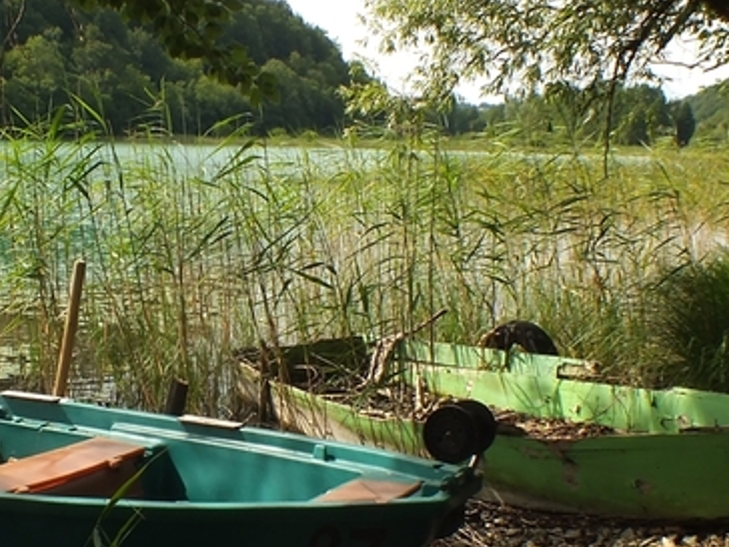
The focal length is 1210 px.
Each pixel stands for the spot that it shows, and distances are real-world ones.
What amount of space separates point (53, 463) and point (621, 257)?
4.69 meters

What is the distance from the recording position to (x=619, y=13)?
8.57m

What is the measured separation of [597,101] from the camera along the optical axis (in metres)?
8.06

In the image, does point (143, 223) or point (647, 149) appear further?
point (647, 149)

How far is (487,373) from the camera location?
7.47 meters

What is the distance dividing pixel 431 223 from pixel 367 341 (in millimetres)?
839

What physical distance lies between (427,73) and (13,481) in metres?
6.12

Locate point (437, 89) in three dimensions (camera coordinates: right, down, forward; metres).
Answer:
(0.53, -1.42, 9.70)

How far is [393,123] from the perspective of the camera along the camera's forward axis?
29.4 ft

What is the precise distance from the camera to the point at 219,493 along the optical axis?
520 cm

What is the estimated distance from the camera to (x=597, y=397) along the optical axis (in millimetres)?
6941

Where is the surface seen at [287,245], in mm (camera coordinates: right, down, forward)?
(-503, -176, 7784)

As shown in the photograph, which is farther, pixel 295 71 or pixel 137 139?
pixel 295 71

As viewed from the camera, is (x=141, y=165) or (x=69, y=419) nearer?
(x=69, y=419)

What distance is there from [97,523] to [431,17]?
6816mm

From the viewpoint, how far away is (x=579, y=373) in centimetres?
740

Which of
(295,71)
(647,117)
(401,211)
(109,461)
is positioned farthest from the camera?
(295,71)

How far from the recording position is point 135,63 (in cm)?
851

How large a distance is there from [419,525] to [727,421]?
2471 millimetres

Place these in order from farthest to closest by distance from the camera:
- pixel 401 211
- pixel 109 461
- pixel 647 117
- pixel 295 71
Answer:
pixel 295 71 > pixel 647 117 > pixel 401 211 > pixel 109 461

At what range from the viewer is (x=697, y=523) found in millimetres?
5909

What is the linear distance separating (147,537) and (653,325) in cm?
464

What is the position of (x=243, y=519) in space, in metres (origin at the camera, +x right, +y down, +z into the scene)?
(-0.42, 0.86, 4.15)
